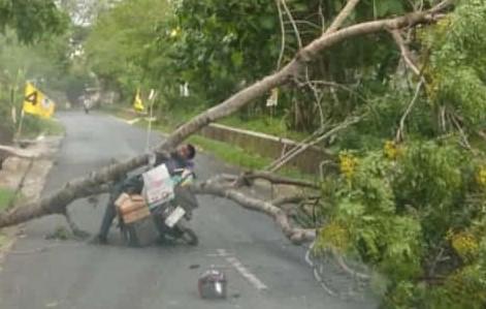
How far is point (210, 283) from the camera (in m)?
10.906
